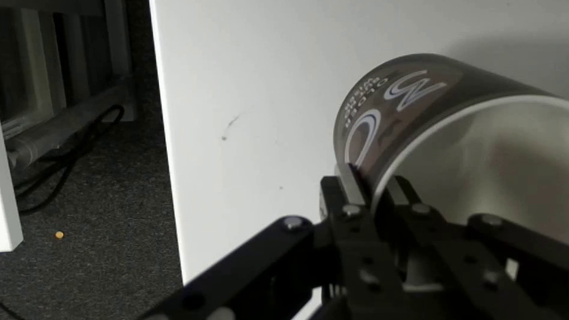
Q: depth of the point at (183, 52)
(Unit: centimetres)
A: 26.1 cm
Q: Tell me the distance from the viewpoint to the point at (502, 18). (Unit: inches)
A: 11.1 in
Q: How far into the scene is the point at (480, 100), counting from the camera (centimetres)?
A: 13.6 cm
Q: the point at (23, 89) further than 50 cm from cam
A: Yes
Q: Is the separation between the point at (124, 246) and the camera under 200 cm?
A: Yes
